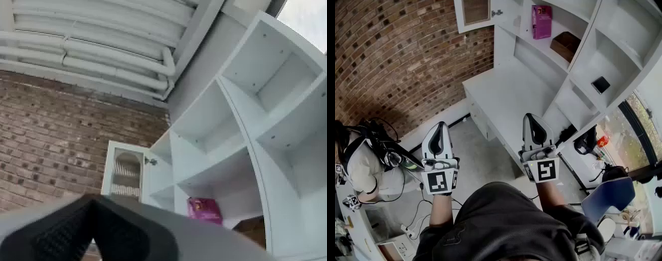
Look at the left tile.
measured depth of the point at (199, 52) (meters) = 1.416
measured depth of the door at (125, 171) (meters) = 0.942
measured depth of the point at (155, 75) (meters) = 1.516
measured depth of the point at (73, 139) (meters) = 0.973
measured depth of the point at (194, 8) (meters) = 1.258
